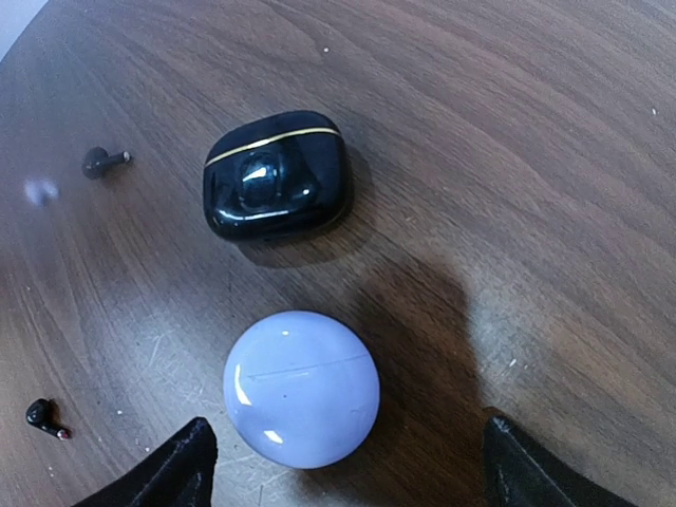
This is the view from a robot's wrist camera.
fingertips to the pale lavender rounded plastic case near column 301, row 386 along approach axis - 0.9 centimetres
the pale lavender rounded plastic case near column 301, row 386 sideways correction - left 1.3 centimetres
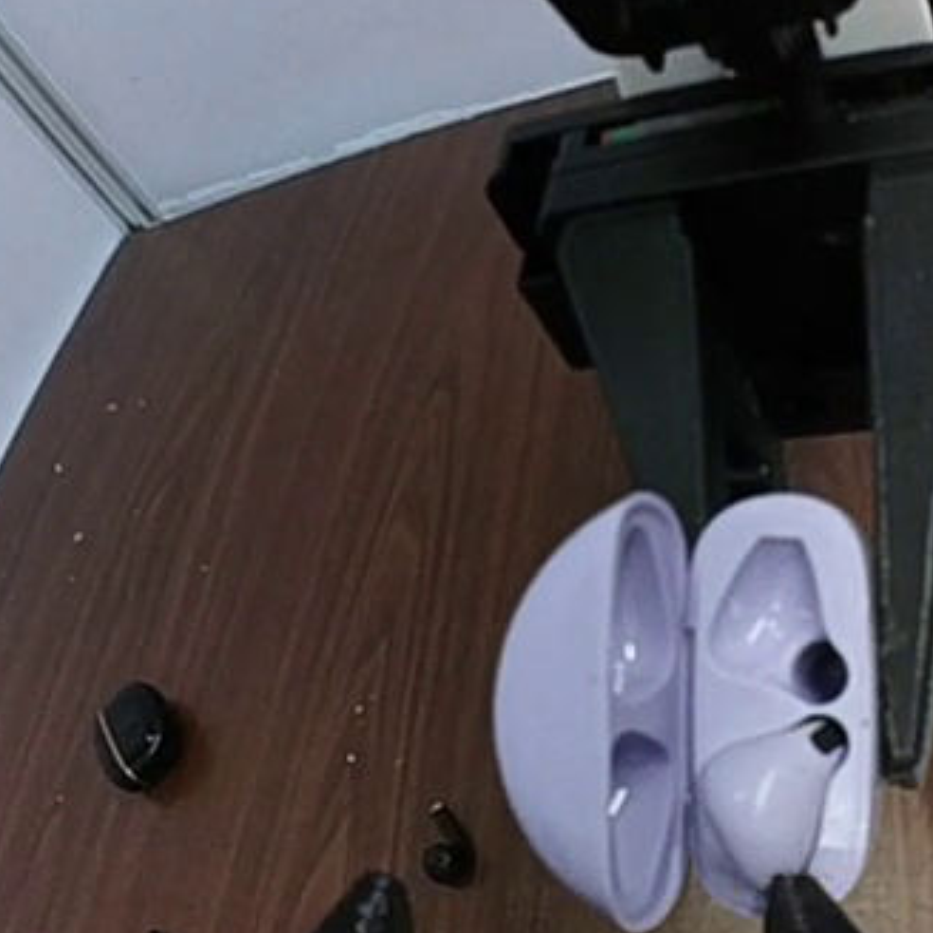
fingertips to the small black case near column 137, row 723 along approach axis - 24.6 centimetres
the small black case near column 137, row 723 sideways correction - left 21.0 centimetres
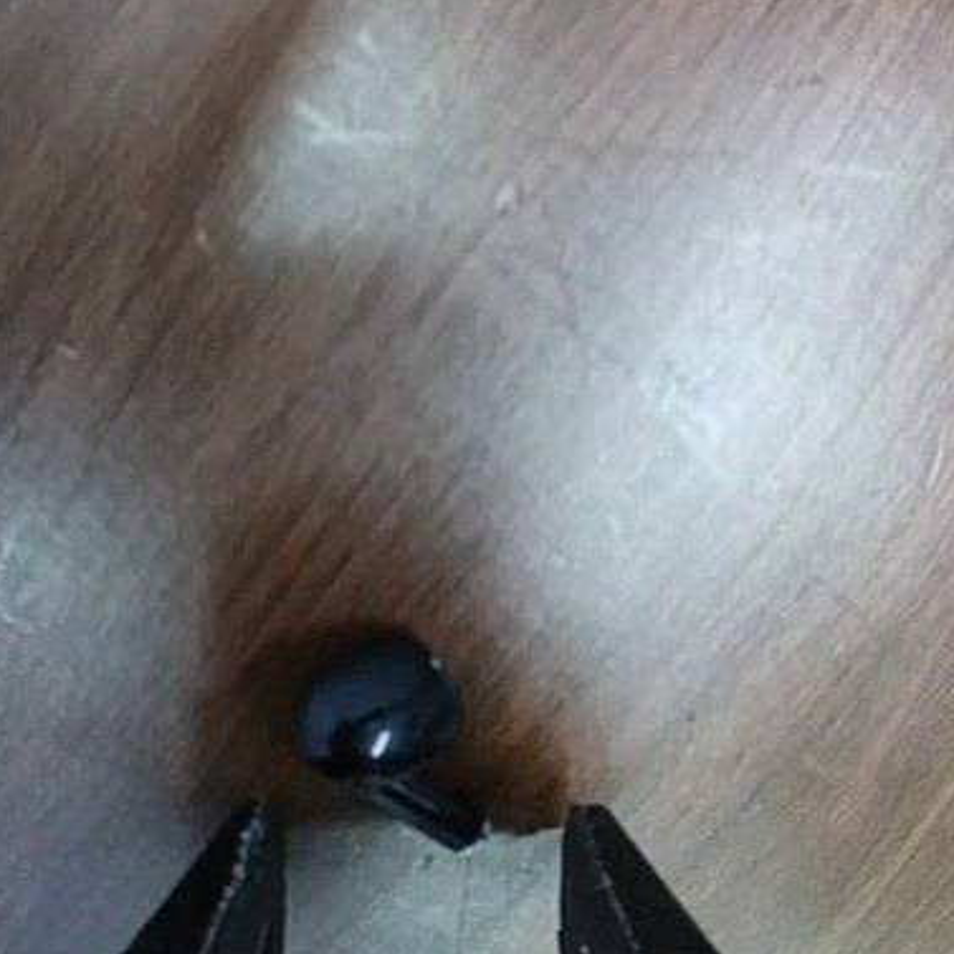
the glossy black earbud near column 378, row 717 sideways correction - left 0.5 centimetres
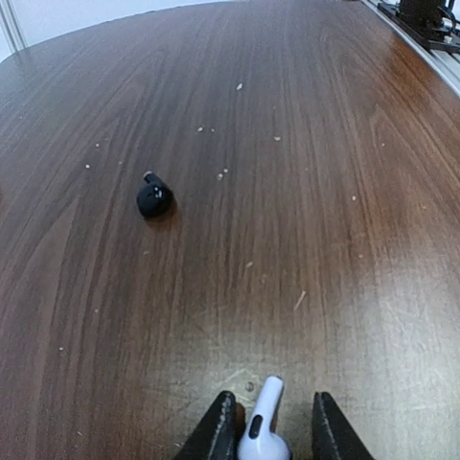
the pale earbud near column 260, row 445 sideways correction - left 0.4 centimetres
